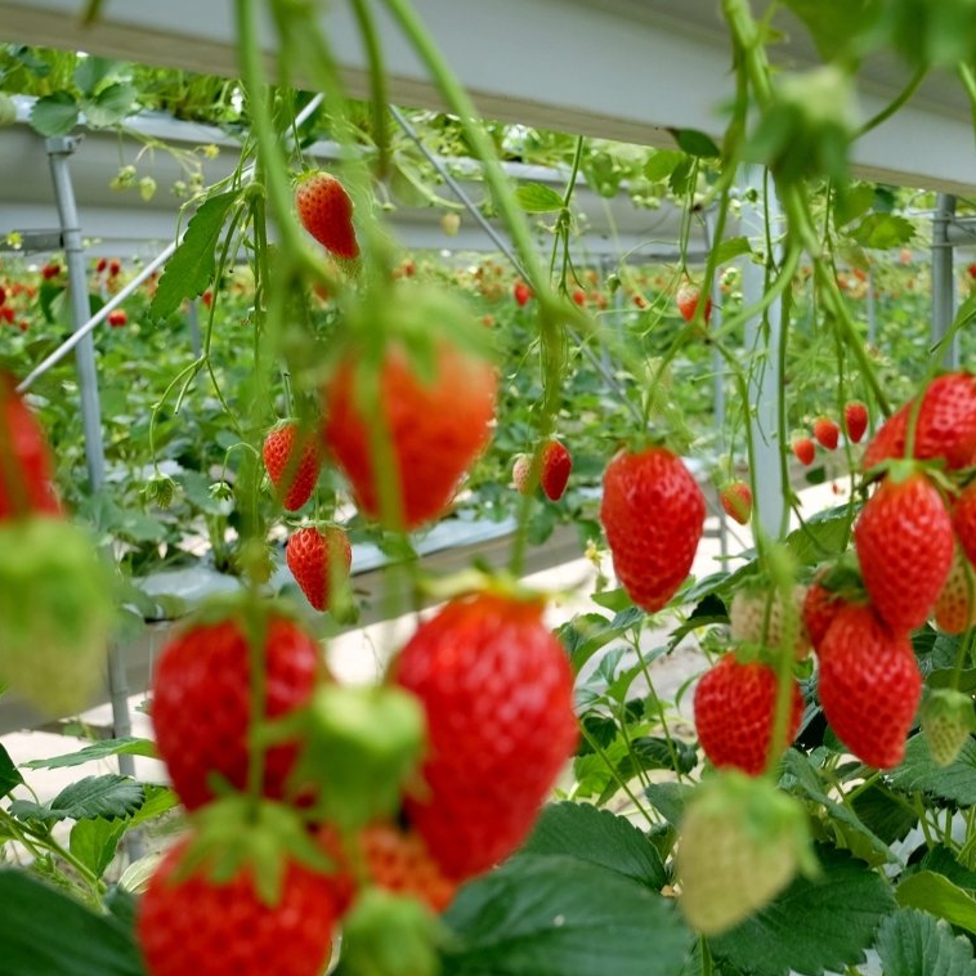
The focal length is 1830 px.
I need the width of the whitish unripe strawberry at (735,850). (in centimeters) Tell me briefly.

The whitish unripe strawberry at (735,850): about 2.4 cm.

I need the width of the ripe red strawberry at (487,726). (in centimeters) Tell me briefly.

The ripe red strawberry at (487,726): about 2.7 cm.

How long is the ripe red strawberry at (487,726), as best you can tell? (in centimeters) Tell me briefly.

It measures roughly 5.1 cm.

